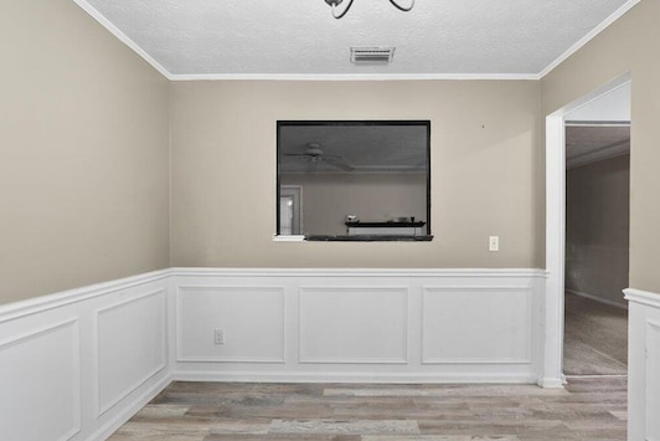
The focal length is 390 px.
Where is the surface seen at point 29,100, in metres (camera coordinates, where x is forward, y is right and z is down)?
(1.87, -1.36, -0.54)

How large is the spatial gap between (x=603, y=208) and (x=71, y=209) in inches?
304

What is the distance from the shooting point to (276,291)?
319 centimetres

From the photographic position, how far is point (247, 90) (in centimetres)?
324

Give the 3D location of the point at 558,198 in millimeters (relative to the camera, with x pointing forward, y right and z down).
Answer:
(2974, 1764, -170)

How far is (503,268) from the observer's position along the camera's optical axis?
10.2 ft

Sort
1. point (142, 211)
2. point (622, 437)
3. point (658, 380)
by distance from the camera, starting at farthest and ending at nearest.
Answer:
point (142, 211)
point (622, 437)
point (658, 380)

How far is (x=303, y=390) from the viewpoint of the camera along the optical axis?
9.75 ft

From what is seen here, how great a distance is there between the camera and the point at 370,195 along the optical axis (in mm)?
3280

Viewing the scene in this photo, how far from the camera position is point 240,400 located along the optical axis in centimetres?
281

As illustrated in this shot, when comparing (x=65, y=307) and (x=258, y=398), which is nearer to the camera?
(x=65, y=307)

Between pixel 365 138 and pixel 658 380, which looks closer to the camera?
pixel 658 380

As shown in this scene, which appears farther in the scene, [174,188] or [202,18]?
[174,188]

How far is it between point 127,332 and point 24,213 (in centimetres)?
108

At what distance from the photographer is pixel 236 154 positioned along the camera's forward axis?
323 centimetres

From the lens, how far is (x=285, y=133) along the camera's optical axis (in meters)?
3.29

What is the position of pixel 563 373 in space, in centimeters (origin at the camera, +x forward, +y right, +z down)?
(318, 196, 128)

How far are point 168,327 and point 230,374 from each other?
62 centimetres

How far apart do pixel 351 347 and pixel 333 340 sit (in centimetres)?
16

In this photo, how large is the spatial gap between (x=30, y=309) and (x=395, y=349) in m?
2.37

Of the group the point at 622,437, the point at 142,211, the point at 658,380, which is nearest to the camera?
the point at 658,380

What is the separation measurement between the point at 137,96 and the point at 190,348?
1940 millimetres

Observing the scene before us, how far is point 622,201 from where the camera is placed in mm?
6243
